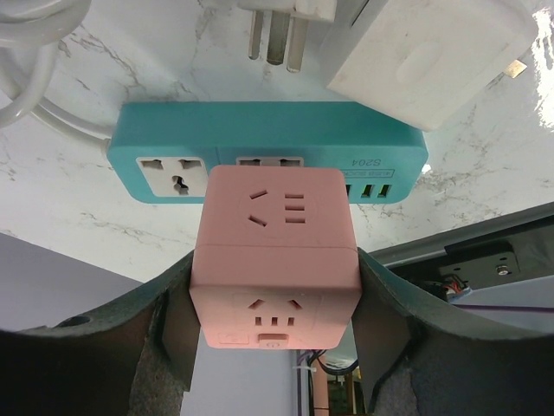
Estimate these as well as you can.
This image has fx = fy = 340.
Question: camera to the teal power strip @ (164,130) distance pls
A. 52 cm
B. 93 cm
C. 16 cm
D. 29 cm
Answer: C. 16 cm

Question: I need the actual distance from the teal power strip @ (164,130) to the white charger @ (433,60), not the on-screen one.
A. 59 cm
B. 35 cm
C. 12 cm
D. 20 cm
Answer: C. 12 cm

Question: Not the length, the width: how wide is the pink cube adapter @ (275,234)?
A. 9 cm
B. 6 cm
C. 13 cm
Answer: B. 6 cm

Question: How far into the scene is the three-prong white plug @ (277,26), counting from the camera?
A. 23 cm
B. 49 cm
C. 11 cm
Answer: C. 11 cm

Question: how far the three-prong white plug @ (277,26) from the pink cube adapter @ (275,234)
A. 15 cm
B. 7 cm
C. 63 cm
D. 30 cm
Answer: B. 7 cm

